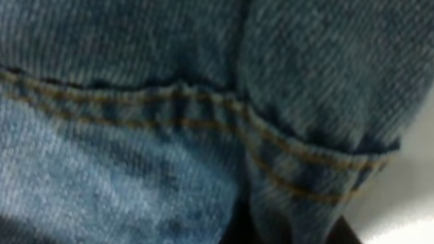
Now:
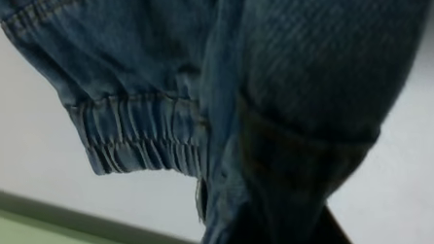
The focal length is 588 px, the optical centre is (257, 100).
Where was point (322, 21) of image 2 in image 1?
moved
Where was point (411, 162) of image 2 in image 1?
out of view
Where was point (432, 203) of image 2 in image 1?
out of view
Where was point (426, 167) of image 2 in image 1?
out of view
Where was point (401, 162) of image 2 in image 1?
out of view
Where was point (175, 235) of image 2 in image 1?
out of view
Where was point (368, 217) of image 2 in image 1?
out of view
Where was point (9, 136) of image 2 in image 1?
out of view
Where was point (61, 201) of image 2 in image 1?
out of view
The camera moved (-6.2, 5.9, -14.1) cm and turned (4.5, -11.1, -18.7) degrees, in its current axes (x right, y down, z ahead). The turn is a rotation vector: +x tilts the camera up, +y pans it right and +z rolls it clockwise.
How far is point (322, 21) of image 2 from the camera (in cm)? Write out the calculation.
Match in image 1: it moved, so can't triangulate
Estimated depth ≈ 9.1 cm
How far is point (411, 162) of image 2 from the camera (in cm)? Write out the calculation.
Match in image 1: out of view, so can't triangulate
Estimated depth ≈ 26.6 cm
